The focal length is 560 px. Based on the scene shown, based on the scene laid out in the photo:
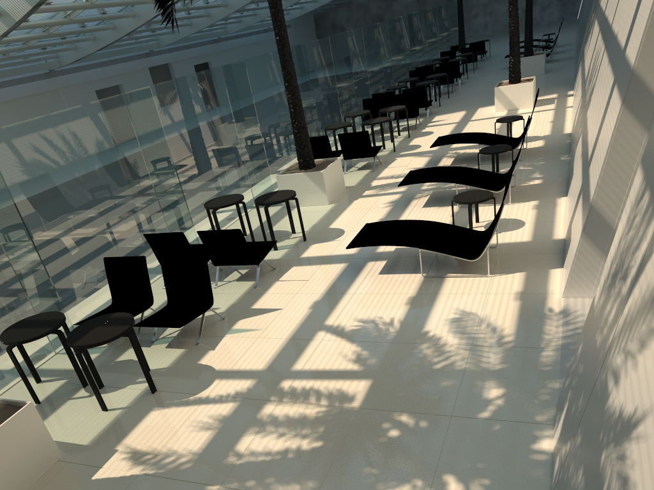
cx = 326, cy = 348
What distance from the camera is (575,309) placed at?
5.79 metres

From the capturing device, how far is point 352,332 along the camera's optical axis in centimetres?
624

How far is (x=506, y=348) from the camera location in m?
5.42

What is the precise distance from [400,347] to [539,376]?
4.68 ft

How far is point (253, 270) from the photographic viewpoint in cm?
842

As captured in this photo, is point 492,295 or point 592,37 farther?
point 592,37

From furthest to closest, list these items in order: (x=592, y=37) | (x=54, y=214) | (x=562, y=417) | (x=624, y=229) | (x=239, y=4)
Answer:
(x=239, y=4)
(x=592, y=37)
(x=54, y=214)
(x=562, y=417)
(x=624, y=229)

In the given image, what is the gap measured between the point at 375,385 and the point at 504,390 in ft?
3.83

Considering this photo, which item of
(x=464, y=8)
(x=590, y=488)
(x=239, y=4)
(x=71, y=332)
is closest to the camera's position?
(x=590, y=488)

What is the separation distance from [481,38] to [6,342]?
4161cm

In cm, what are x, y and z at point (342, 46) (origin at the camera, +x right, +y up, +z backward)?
(41, 793, -1459)

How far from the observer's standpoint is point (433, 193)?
33.1 feet

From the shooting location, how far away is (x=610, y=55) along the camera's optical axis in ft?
23.3

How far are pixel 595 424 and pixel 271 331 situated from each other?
4271mm

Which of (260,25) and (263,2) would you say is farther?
(260,25)

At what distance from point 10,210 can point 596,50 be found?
391 inches

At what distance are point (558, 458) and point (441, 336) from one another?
223 centimetres

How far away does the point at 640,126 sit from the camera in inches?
195

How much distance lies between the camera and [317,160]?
1132cm

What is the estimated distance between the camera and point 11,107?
19.2 m

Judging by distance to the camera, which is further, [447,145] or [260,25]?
[260,25]

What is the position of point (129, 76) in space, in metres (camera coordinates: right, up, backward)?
(-8.60, 11.86, -24.23)

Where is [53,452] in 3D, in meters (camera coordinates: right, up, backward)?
(-2.50, -0.95, -5.10)
